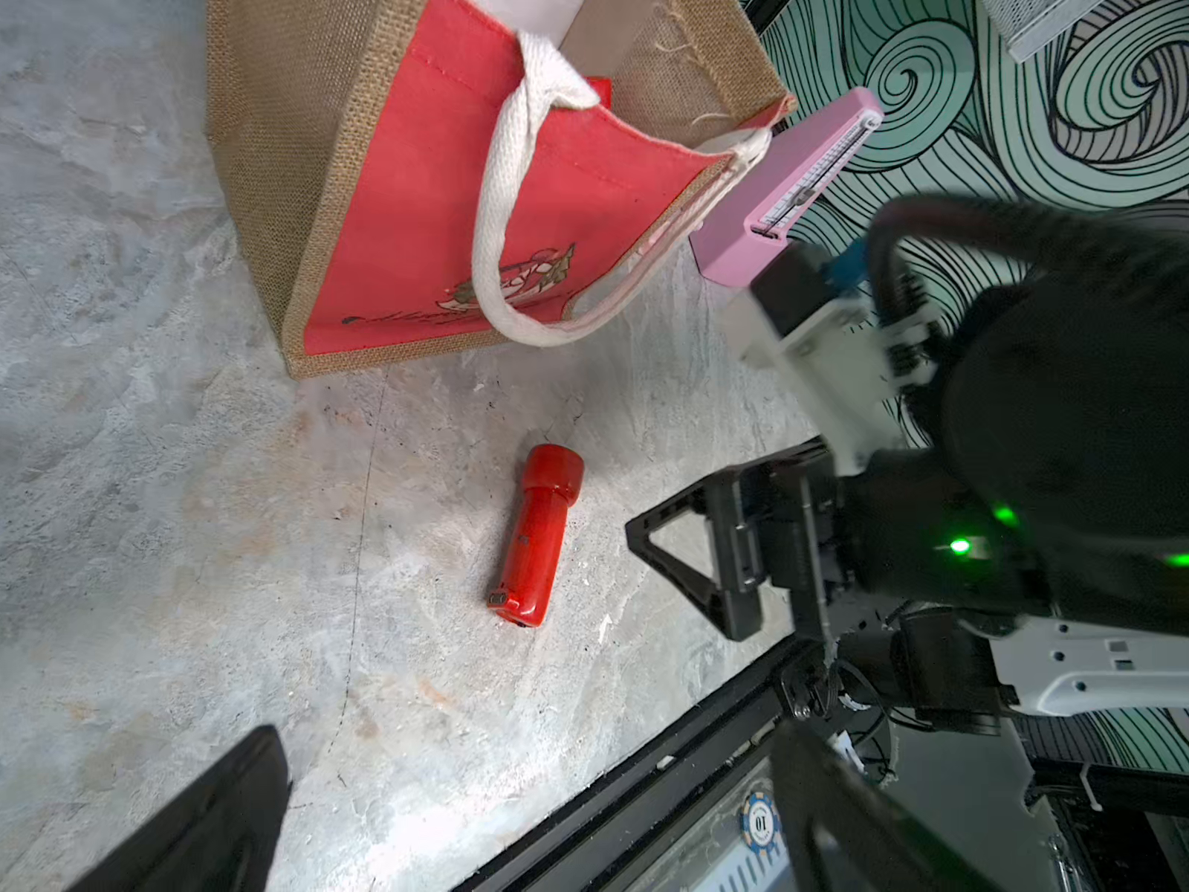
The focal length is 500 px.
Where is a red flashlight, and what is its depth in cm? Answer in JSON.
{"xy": [553, 472], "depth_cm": 36.2}
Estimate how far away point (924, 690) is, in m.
0.42
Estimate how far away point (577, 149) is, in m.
0.21
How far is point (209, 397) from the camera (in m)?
0.30
